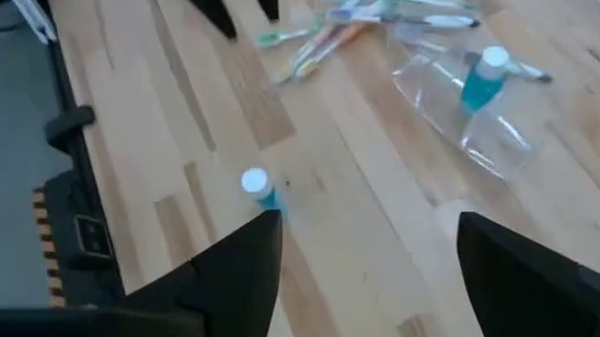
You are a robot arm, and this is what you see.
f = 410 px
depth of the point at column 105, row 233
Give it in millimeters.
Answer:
It's about 454 mm away.
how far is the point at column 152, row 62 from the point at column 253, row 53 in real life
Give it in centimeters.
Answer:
Around 13.2 cm, point to point.
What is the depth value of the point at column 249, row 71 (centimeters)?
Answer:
51.0 cm.
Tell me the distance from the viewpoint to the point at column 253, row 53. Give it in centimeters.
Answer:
Depth: 51.9 cm.
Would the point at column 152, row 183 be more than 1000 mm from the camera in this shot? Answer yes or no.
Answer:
no
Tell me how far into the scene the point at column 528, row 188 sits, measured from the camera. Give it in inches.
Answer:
The camera is 15.8 in from the point at column 528, row 188.
